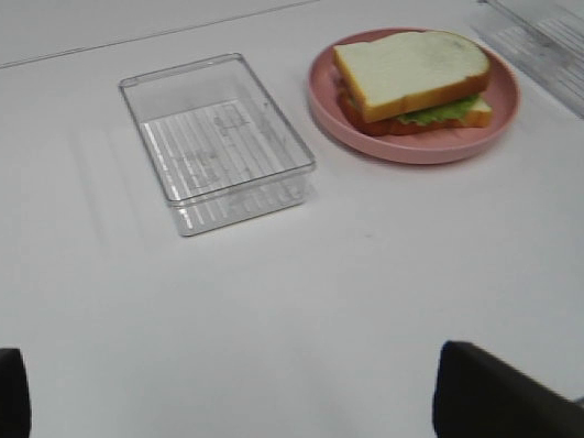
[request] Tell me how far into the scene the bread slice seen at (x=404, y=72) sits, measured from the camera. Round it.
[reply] Estimated at 53cm.
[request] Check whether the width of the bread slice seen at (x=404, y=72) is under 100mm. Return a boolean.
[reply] False
